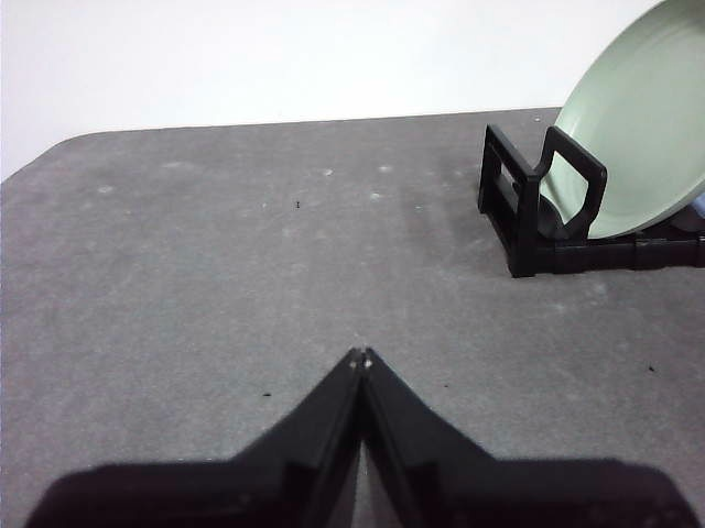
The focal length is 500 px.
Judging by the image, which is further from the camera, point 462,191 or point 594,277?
point 462,191

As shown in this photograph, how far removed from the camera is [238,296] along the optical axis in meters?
0.362

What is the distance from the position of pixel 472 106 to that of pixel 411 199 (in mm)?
320

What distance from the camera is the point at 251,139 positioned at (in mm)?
668

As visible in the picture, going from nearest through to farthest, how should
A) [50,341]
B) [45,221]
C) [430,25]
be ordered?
1. [50,341]
2. [45,221]
3. [430,25]

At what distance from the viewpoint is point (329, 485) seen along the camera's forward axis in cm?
8.3

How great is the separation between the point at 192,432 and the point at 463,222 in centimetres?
28.4

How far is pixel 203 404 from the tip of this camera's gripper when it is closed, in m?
0.176

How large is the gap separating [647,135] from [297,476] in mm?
404

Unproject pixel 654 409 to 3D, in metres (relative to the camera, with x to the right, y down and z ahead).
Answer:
(0.152, 0.075, 0.261)

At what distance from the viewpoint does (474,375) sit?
11.28 inches

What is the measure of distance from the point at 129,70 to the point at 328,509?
745mm

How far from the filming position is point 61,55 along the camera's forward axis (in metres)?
0.673

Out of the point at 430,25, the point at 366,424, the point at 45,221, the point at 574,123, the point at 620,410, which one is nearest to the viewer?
the point at 366,424

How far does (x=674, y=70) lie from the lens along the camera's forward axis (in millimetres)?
371

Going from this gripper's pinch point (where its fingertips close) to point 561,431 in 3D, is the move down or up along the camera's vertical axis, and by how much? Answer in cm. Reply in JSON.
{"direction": "down", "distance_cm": 5.7}

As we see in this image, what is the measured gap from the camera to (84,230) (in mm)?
460

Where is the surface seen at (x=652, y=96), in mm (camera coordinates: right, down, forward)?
(222, -129, 383)

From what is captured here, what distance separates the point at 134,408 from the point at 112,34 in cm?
58.2

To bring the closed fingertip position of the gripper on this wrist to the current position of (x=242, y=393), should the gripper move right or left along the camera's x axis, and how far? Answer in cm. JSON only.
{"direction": "left", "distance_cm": 6.6}

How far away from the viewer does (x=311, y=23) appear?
0.668m

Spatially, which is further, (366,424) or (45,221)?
(45,221)

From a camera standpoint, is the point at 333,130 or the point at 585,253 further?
the point at 333,130

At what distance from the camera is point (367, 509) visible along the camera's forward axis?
222mm

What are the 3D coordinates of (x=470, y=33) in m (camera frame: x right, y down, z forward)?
(0.149, -0.314, 0.681)

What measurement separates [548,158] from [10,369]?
1.397ft

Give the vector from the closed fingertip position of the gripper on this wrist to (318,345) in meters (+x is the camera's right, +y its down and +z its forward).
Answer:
(-0.026, 0.024, 0.180)
